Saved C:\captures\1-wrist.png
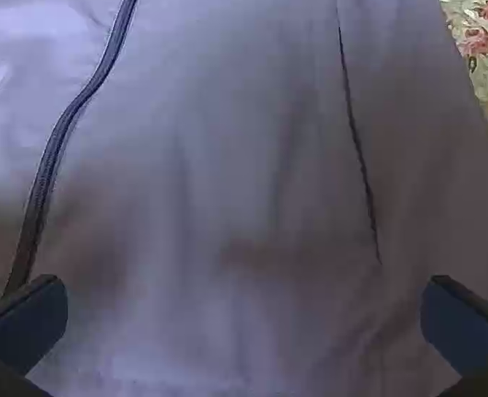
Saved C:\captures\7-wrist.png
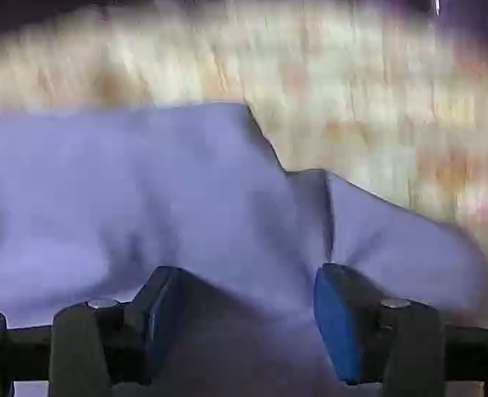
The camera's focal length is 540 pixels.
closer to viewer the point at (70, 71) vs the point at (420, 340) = the point at (420, 340)
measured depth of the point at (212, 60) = 43 cm
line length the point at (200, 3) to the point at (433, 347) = 62 cm
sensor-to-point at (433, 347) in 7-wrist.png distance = 8 cm
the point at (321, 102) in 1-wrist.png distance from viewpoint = 28 cm
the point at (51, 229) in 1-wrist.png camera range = 25 cm
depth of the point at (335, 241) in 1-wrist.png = 22 cm
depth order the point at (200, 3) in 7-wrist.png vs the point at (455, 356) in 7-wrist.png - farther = the point at (200, 3) in 7-wrist.png
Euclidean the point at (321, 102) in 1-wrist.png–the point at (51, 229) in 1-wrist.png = 15 cm
